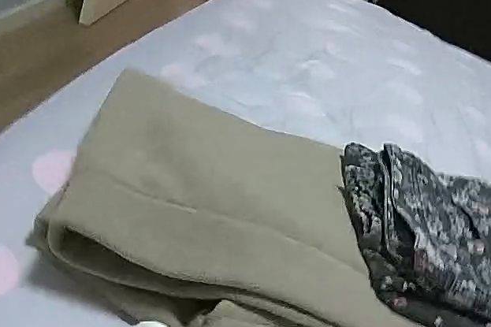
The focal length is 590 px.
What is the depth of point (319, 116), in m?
0.82
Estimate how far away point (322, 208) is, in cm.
50.7
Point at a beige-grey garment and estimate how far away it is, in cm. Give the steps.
Pixel: (186, 207)
Edge pixels: (71, 171), (369, 285)
Apparent span = sqrt((369 - 71)^2 + (285 - 171)^2) = 319 px
True span: about 24.8 cm
Depth = focal length * true span / apparent span = 590 * 24.8 / 319 = 45.9 cm
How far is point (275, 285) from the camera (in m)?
0.42
